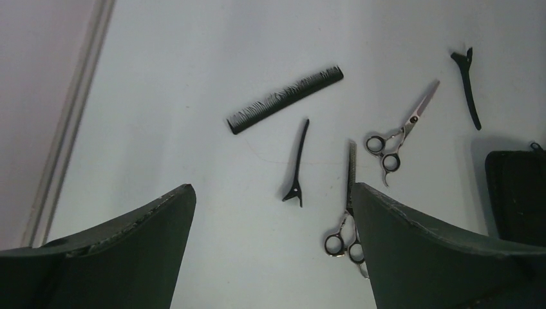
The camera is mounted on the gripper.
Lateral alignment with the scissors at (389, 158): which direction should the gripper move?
right

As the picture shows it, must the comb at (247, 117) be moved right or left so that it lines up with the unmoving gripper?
right

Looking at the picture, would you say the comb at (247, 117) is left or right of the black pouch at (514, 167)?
left

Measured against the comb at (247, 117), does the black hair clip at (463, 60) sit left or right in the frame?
right

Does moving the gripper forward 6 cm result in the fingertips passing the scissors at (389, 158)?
no

